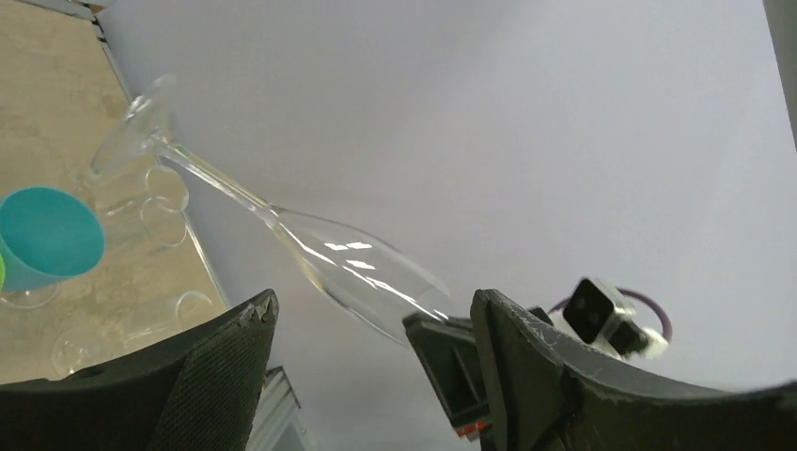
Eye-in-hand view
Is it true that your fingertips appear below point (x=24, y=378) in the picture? no
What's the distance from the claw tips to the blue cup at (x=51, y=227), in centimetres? 40.0 cm
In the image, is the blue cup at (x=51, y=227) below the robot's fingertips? no
